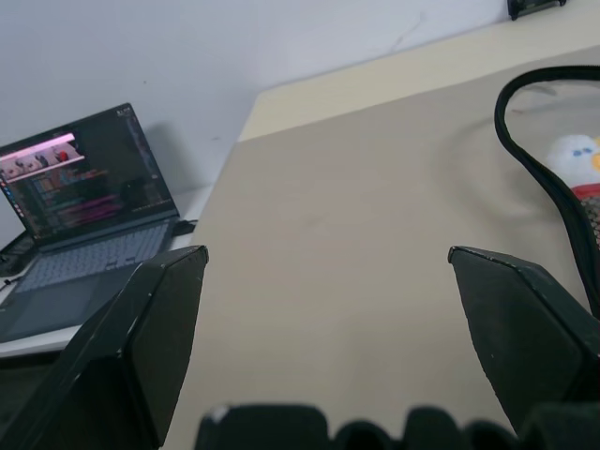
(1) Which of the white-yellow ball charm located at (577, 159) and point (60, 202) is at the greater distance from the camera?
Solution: point (60, 202)
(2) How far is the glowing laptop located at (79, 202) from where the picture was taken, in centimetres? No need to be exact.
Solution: 77 cm
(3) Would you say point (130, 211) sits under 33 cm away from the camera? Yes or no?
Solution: no
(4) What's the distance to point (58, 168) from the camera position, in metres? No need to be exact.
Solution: 0.74 m
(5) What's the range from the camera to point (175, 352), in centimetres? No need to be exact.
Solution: 8 cm
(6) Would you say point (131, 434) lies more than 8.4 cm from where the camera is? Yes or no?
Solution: no
